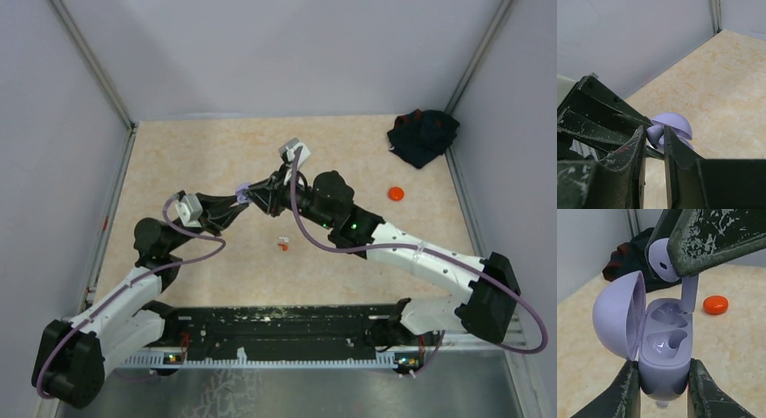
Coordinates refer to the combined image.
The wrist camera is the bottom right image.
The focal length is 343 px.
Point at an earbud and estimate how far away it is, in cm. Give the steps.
Position in the image: (661, 259)
Opposite edges: (655, 241), (667, 282)
Apparent size = √((667 - 655)² + (282 - 241)²) = 43 px
True size ≈ 1.5 cm
Depth = focal length · true size / apparent size = 343 · 1.5 / 43 = 12.0 cm
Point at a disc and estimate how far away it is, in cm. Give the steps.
Position in the image: (715, 303)
Opposite edges: (703, 305), (729, 305)
Apparent size = 729 - 703 = 26 px
True size ≈ 4.8 cm
Depth = focal length · true size / apparent size = 343 · 4.8 / 26 = 63.3 cm
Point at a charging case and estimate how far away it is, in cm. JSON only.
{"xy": [663, 350], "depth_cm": 13.3}
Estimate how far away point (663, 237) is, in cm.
12.8
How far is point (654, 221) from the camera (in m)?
0.943
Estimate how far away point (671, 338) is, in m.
0.138
